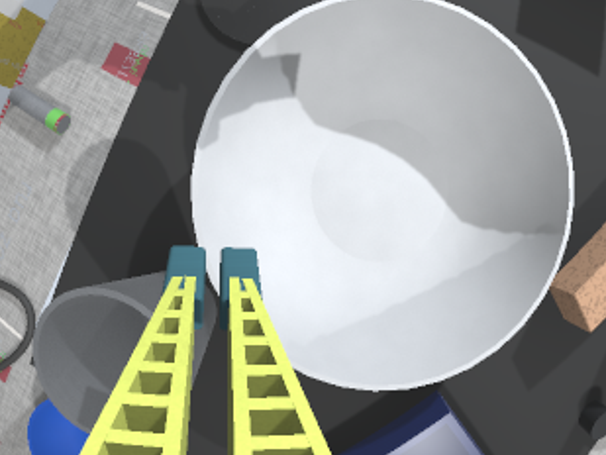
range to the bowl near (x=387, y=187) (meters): 0.237
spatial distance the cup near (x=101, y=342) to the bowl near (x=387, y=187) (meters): 0.177
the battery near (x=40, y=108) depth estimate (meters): 0.225
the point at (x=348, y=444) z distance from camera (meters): 0.256
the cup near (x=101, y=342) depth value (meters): 0.200
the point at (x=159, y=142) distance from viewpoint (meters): 0.240
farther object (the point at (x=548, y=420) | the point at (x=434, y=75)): point at (x=548, y=420)
